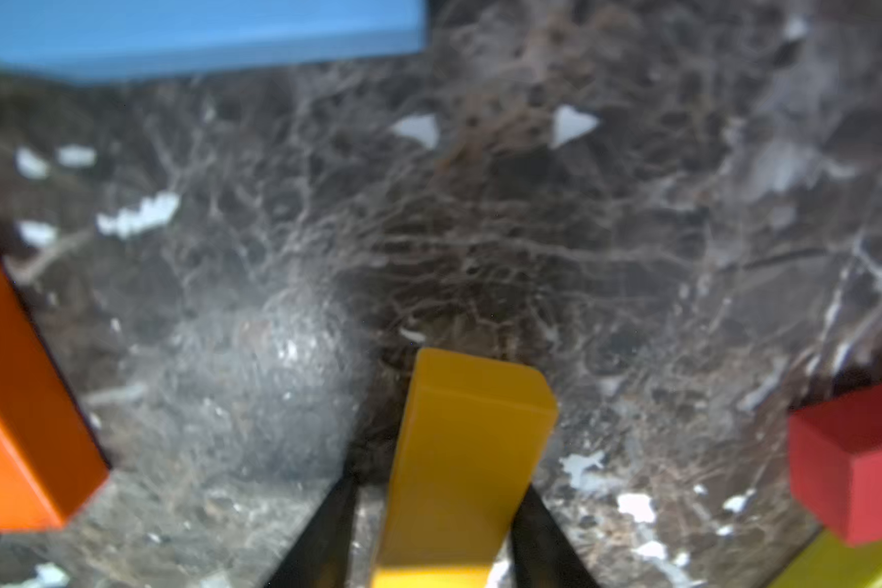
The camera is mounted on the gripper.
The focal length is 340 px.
How far left or right, up or down, and forward or back must the fingertips move to reach the orange block near (27, 468) (mm)? -> 89 millimetres to the left, 22 millimetres up, 13 millimetres back
how to center the jaws on the light blue block near (71, 30)? left or right, up or down, how much
In mm, please. -> 48 millimetres to the left, 97 millimetres up
What offset, measured in the gripper's frame, separates the fingertips from the long amber-yellow block near (462, 477) (mm)? -> 6 millimetres to the right, 25 millimetres up, 16 millimetres back
